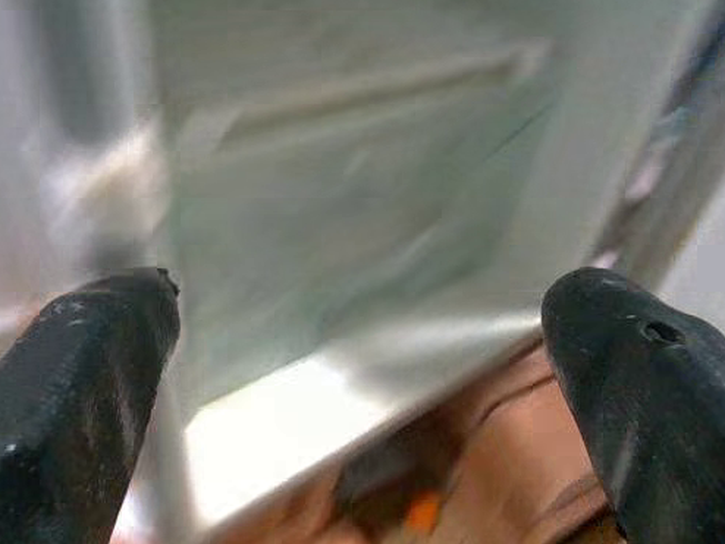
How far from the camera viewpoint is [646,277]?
1.787ft

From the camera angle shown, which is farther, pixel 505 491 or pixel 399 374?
pixel 505 491

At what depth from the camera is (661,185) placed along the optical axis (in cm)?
50.0

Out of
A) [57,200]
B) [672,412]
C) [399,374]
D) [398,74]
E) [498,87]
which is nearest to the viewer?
[672,412]

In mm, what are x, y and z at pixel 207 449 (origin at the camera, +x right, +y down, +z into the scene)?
(-116, 133, 440)

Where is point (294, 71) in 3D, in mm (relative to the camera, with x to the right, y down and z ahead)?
(-41, -121, 355)

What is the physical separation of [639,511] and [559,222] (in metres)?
0.531

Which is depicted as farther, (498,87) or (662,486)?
(498,87)

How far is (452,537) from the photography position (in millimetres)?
674

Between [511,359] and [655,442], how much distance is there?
1.754 ft

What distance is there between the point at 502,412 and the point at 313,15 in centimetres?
40.2

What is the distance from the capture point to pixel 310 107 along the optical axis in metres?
0.348

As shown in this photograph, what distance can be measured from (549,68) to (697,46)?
0.101 meters

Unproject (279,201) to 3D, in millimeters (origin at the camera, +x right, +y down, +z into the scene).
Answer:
(-53, -45, 381)

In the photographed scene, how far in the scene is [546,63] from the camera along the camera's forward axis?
1.519 feet

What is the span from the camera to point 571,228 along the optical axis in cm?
57.3

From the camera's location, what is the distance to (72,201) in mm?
198

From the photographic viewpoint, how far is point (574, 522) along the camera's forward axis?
22.88 inches

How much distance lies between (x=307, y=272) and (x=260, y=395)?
4.45 inches

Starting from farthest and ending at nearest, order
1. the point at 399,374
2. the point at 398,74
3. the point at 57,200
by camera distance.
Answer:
1. the point at 399,374
2. the point at 398,74
3. the point at 57,200

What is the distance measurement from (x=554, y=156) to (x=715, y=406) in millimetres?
525

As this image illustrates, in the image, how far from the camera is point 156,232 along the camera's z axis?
225 millimetres
